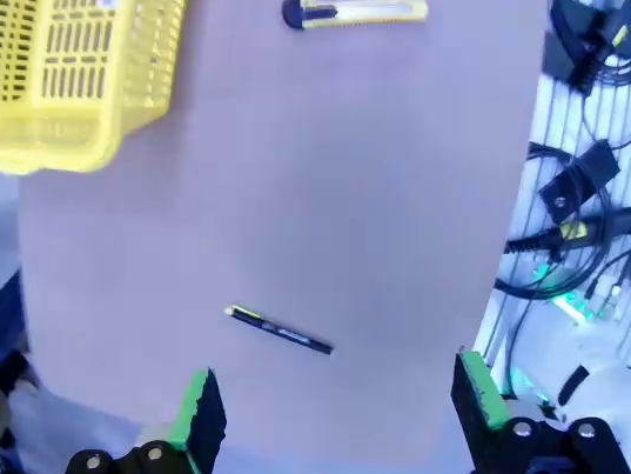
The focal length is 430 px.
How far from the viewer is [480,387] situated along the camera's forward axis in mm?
111

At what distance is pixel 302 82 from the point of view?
0.41 m

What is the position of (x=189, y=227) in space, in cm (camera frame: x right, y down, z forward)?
(-13.8, -1.0, 45.4)

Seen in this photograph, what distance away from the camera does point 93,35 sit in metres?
0.39

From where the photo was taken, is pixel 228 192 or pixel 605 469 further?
pixel 228 192

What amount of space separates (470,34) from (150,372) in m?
0.55

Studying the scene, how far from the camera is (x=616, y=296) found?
0.54 m

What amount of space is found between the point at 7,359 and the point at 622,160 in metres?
2.15

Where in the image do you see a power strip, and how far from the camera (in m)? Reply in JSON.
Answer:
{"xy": [593, 178], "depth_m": 0.527}

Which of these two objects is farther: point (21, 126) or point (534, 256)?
point (534, 256)

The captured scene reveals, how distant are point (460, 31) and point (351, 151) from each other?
0.17 metres

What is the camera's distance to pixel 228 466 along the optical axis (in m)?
1.67

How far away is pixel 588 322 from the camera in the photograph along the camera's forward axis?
1.711 ft

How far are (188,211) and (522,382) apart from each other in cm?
58.4

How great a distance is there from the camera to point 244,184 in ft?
1.44

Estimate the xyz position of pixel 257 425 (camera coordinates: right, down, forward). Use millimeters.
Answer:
(-76, 250, 525)

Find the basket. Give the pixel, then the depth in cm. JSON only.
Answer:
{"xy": [54, 59], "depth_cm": 39.8}

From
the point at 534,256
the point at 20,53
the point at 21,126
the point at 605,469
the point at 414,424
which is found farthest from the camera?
the point at 534,256

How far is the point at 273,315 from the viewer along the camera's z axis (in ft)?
1.57
